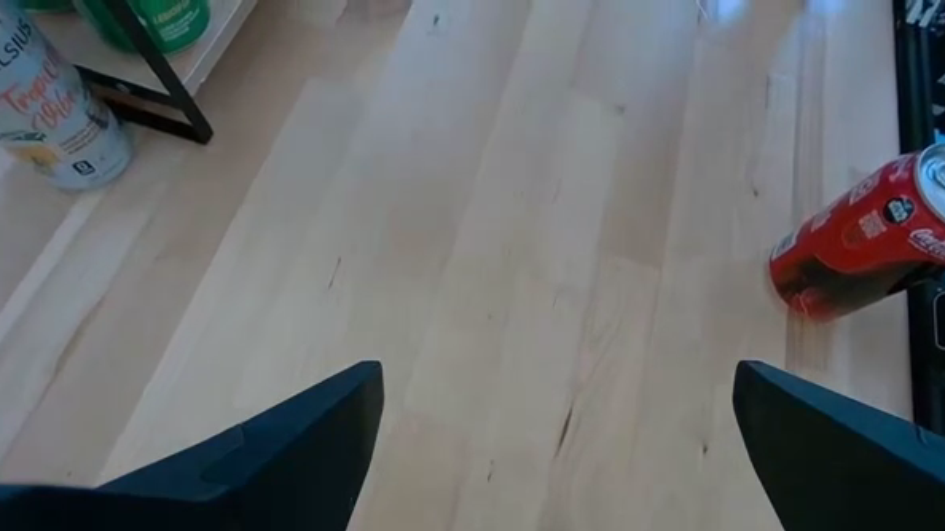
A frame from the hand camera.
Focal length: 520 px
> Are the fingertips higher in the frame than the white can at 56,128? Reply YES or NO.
NO
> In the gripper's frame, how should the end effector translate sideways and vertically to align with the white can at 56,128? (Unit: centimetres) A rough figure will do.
25 cm to the left, then 4 cm up
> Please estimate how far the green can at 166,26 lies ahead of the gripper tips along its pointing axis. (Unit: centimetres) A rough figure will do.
Approx. 22 cm
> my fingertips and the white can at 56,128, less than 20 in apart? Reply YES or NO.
YES
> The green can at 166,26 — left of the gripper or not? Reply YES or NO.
YES
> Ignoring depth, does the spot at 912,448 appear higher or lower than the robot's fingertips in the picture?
Lower
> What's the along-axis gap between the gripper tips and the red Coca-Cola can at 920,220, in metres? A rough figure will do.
Approx. 0.16 m
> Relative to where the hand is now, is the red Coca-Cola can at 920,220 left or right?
Right
